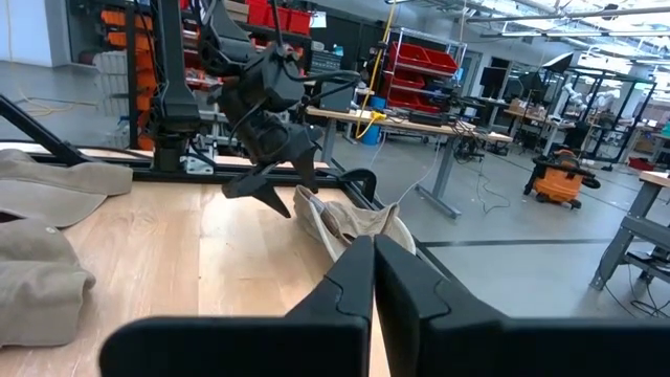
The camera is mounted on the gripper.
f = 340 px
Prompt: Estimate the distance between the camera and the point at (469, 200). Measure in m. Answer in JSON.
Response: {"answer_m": 3.47}

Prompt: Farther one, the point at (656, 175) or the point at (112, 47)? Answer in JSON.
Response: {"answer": "point at (112, 47)"}

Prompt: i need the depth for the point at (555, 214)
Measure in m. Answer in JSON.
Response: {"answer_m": 3.56}

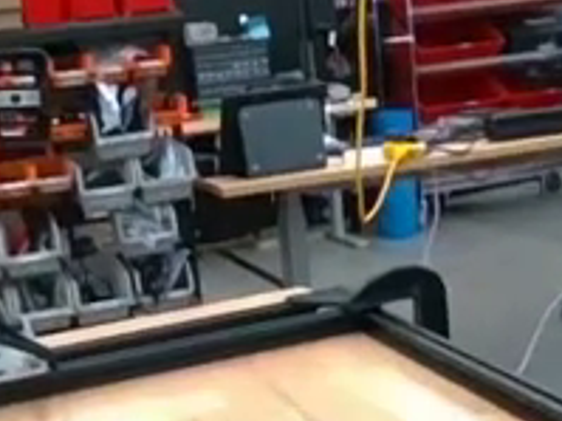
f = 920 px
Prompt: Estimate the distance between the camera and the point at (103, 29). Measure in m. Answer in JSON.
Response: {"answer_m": 2.31}

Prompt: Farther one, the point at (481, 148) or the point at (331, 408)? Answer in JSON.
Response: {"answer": "point at (481, 148)"}

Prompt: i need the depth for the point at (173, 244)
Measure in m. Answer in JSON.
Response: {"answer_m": 2.42}

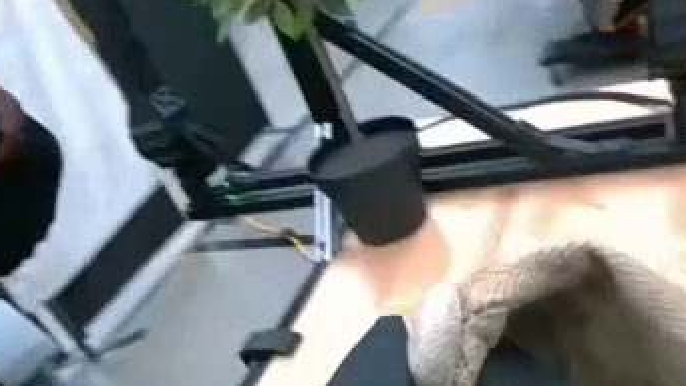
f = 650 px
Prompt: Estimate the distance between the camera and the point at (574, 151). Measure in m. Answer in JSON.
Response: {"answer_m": 0.65}

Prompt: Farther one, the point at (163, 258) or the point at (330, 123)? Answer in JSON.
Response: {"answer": "point at (163, 258)"}

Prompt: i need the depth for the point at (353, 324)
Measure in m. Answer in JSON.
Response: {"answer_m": 0.59}

